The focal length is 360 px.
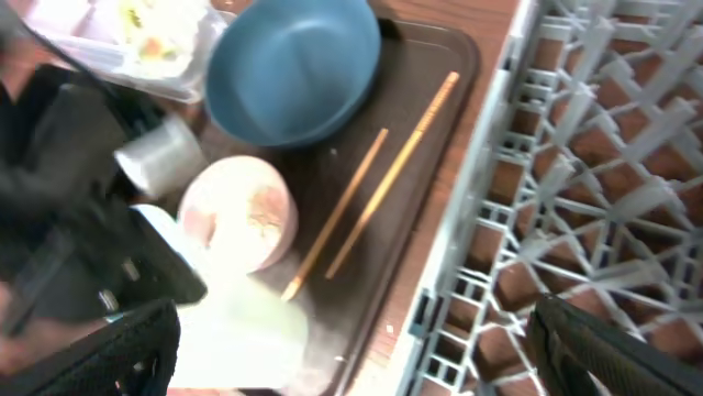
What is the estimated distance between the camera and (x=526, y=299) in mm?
284

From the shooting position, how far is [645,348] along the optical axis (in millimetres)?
65

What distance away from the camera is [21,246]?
0.573 feet

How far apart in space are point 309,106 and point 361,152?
0.088 m

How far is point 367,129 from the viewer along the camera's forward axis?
0.375 metres

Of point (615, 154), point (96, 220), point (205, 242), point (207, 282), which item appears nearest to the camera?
point (96, 220)

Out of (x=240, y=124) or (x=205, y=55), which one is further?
(x=205, y=55)

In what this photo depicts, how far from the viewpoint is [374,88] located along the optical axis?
388mm

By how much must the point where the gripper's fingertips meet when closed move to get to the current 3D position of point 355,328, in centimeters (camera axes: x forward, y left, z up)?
(22.1, -0.7, -8.2)

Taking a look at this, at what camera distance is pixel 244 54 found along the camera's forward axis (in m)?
0.427

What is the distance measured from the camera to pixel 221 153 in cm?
42.3

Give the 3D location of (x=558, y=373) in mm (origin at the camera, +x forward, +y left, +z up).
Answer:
(83, -49, -42)

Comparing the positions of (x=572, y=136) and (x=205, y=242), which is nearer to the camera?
(x=572, y=136)

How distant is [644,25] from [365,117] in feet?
0.848

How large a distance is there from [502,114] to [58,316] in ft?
1.038

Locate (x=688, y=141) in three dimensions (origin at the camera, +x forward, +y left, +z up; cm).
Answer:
(27.3, -26.2, 4.2)

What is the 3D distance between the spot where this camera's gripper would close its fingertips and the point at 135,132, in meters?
0.175

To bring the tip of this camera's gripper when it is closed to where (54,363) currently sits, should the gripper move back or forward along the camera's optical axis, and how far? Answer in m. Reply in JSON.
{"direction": "back", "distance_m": 0.034}

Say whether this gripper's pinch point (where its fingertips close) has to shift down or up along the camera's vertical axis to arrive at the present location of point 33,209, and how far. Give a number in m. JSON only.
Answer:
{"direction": "up", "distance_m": 0.028}

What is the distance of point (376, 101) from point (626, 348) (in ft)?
1.121

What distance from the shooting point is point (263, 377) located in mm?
252

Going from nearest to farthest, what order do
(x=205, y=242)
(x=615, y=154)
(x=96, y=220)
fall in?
(x=96, y=220) → (x=615, y=154) → (x=205, y=242)

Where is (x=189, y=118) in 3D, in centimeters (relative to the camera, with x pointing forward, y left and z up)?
(45.6, 20.4, 10.0)

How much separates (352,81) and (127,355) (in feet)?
1.184

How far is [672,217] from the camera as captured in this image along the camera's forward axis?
26.6 centimetres

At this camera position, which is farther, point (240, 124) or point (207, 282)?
point (240, 124)

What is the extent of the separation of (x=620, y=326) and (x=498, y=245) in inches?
3.91
